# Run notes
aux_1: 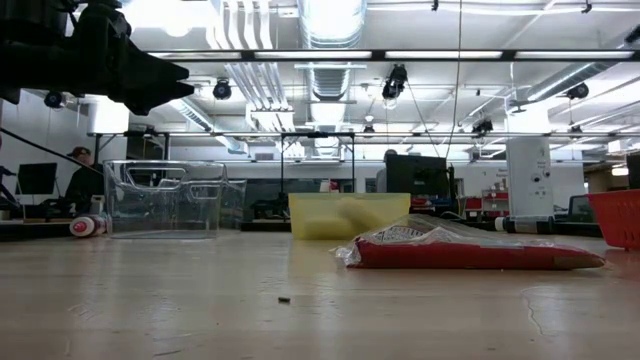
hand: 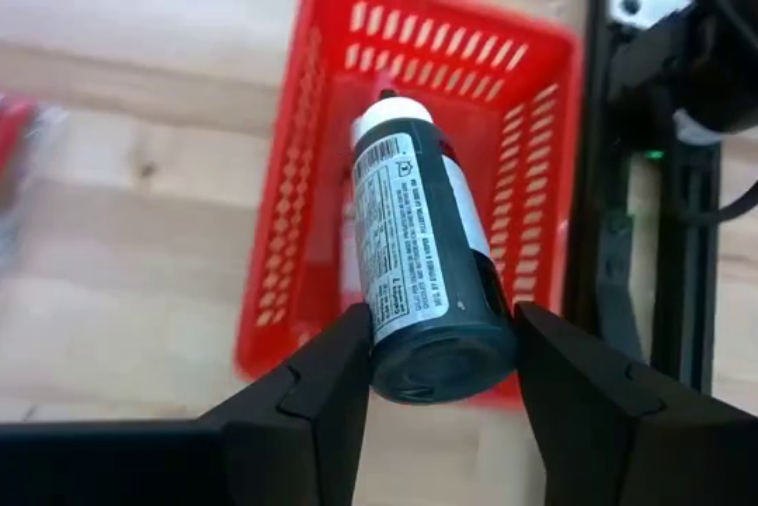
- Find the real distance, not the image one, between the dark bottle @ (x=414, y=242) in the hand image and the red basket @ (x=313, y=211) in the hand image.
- 11.4 centimetres
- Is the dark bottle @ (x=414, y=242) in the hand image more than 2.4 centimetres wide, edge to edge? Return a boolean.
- true
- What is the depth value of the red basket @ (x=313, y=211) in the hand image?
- 21.3 centimetres
